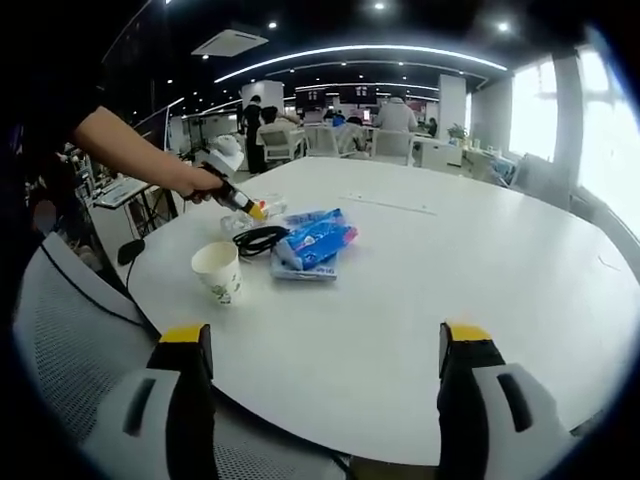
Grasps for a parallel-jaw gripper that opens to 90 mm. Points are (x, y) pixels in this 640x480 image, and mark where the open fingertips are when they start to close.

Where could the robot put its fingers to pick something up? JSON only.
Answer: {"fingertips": [[192, 282], [246, 260]]}

